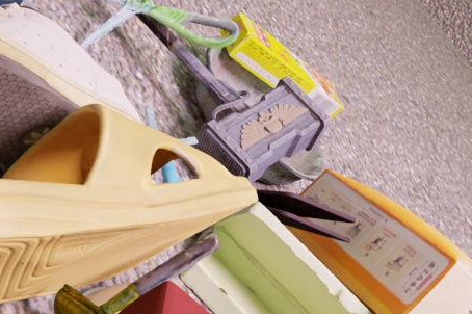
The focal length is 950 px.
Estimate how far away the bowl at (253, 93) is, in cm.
87.6
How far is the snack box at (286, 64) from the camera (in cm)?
92.3
